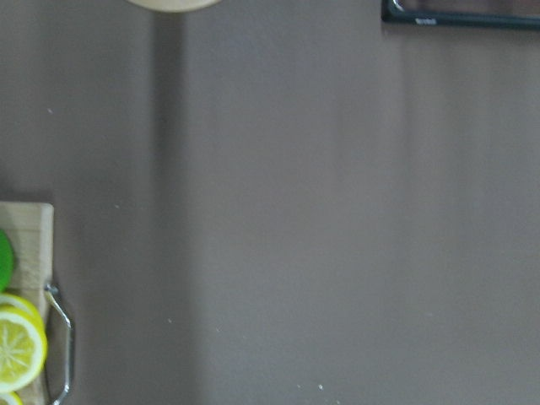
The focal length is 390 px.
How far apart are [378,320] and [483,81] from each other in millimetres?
214

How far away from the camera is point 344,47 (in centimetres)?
31.3

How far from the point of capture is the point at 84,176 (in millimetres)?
307

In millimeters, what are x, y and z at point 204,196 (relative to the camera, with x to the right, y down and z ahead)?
(-53, -4, 311)

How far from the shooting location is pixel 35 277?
0.291m

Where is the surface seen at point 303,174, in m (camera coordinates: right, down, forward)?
(0.026, -0.022, 0.314)

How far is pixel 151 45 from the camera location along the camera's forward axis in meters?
0.307

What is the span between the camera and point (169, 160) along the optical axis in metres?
0.309

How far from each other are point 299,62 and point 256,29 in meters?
0.043

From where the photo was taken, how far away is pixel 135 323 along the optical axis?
0.310 metres

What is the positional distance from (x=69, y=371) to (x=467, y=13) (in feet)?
1.394

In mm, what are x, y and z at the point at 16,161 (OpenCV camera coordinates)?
(-199, -31, 305)

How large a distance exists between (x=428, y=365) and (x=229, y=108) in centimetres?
26.6

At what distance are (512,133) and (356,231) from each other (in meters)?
0.152

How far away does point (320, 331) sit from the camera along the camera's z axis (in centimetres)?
31.7

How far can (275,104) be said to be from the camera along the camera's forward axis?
0.312 meters

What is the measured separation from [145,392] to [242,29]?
30.0 cm

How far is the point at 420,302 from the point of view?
320 mm
